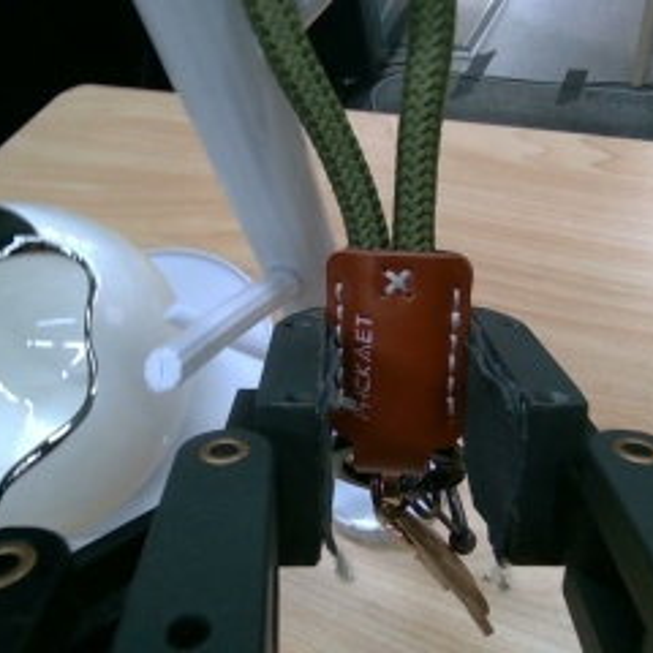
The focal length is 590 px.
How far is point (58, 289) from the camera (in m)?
0.26
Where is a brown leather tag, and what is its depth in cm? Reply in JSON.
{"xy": [398, 306], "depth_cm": 8.3}
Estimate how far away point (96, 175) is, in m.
0.43
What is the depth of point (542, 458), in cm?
7.1
